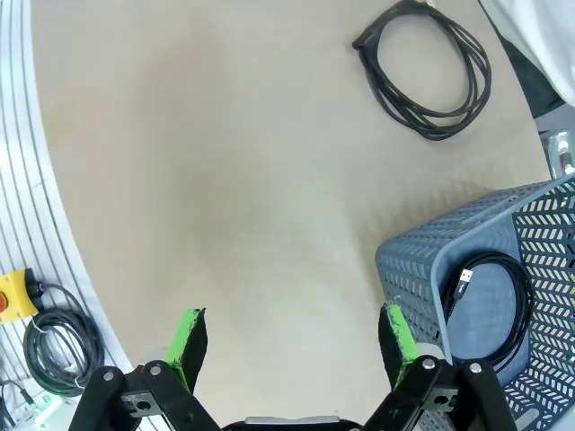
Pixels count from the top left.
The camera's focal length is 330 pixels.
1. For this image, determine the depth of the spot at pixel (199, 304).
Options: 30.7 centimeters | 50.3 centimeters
30.7 centimeters
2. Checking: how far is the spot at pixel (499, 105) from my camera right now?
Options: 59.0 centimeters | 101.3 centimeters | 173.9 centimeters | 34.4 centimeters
34.4 centimeters
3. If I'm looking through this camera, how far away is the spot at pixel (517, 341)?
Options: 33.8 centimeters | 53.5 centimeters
33.8 centimeters
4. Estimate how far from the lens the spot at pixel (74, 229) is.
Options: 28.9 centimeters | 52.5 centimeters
28.9 centimeters
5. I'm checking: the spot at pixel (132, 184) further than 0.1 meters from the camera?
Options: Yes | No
Yes
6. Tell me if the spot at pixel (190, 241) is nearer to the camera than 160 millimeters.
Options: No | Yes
No
